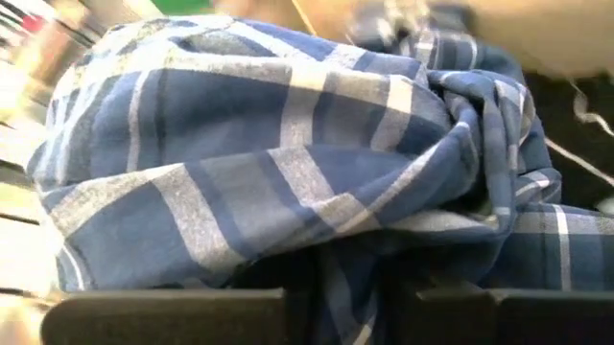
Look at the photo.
Calculate the distance from the surface at column 357, row 176 to the plaid cloth at column 287, row 164.
Roughly 15 millimeters.
Compute the depth of the surface at column 455, row 142 in camera coordinates.
Roughly 70 millimeters from the viewpoint.
How far from the camera would you say the plaid cloth at column 287, row 164 is?
The plaid cloth at column 287, row 164 sits about 67 millimeters away.
Seen from the camera, which is farther off, the surface at column 198, row 255 or the surface at column 544, row 198?
The farther one is the surface at column 544, row 198.
Which is closer to where the photo was taken from, the surface at column 527, row 263 or the surface at column 422, row 177?
Going with the surface at column 422, row 177.
distance camera the surface at column 357, row 176
Approximately 66 millimeters.
Compute the norm of the vector from the surface at column 422, row 177 to the surface at column 527, row 263.
The distance is about 49 millimeters.
In this photo, does the surface at column 428, row 206 lie less than 50 millimeters from the point the shot was taken from?
No.
